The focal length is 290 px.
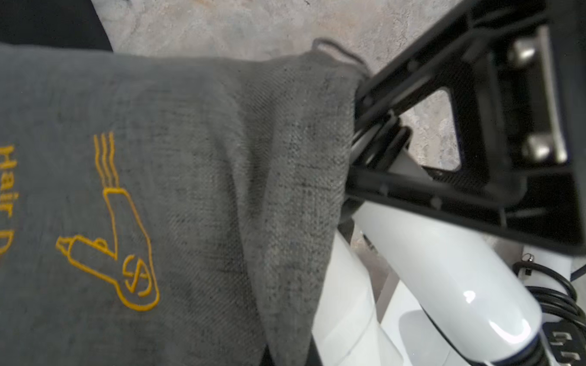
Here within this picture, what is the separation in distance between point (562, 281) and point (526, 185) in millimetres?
240

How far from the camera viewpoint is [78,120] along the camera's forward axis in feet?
0.483

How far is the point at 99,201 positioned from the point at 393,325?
0.620 ft

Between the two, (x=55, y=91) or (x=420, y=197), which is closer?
(x=420, y=197)

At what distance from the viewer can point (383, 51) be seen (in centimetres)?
33.2

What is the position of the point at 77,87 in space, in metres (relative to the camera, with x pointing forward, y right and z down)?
(0.151, -0.114, -0.047)

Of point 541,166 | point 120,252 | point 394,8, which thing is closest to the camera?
point 541,166

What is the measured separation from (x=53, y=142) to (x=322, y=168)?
0.149 m

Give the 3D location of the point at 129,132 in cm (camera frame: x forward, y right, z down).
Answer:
(13.7, -7.8, -2.3)

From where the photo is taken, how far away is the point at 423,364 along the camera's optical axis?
0.609ft

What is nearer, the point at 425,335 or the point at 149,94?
the point at 149,94

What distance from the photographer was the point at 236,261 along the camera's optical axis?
11.6 centimetres

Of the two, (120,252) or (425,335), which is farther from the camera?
(425,335)

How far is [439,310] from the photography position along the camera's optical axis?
0.102 meters

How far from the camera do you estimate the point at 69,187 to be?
5.70 inches

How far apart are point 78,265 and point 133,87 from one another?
8.4cm

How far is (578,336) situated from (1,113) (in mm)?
379

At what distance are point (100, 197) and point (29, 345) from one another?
6.8cm

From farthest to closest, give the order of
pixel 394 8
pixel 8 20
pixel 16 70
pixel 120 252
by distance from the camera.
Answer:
pixel 394 8 > pixel 8 20 > pixel 16 70 > pixel 120 252

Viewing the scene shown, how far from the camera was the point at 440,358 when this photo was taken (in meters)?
0.183

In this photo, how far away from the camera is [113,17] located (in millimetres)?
279

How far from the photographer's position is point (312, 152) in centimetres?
8.4

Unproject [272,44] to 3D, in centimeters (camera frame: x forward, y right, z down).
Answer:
(30.5, -2.2, -13.8)
